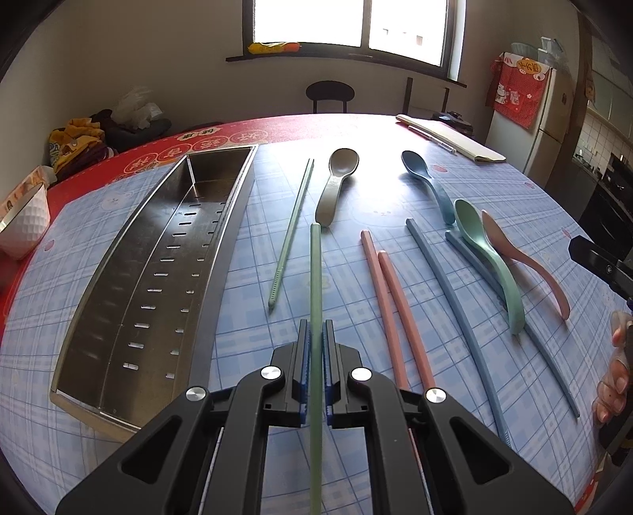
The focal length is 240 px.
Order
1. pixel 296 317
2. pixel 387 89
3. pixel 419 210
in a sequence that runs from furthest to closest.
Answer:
1. pixel 387 89
2. pixel 419 210
3. pixel 296 317

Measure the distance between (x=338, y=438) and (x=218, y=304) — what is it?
105 millimetres

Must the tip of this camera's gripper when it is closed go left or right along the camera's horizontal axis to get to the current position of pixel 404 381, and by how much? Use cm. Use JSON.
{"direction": "right", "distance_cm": 5.0}

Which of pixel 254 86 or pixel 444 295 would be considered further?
pixel 254 86

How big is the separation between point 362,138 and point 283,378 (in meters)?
0.429

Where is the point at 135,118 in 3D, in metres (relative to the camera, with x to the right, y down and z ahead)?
(-0.745, -0.603, 0.666)

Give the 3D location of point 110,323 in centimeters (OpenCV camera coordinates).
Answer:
(-14.3, 4.2, 12.2)

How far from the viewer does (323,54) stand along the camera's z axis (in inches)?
35.52

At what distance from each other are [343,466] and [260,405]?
0.236ft

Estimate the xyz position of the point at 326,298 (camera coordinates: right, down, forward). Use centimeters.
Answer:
(0.8, 2.3, 16.1)

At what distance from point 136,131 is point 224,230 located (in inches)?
39.31

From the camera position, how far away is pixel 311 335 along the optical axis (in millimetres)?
119

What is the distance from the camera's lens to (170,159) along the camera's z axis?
339mm

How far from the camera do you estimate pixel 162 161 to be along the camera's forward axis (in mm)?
337

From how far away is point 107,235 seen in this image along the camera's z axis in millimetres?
201

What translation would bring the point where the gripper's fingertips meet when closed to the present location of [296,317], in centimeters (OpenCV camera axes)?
(-1.1, -0.1, 2.0)

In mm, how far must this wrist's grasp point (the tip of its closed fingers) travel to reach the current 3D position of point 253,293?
53

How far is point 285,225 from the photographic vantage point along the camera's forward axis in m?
0.212

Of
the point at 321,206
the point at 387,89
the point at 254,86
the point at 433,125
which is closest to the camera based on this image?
the point at 321,206

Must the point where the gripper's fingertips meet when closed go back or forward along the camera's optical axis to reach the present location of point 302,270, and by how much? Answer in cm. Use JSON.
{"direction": "forward", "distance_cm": 4.7}

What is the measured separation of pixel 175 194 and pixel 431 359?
27.6 cm

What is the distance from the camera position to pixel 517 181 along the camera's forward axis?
35.2 centimetres

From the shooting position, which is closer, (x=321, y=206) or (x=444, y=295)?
(x=444, y=295)

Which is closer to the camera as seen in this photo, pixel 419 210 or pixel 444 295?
pixel 444 295

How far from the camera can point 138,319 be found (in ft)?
0.456

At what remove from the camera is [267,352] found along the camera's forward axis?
5.24 inches

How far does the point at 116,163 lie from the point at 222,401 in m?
0.566
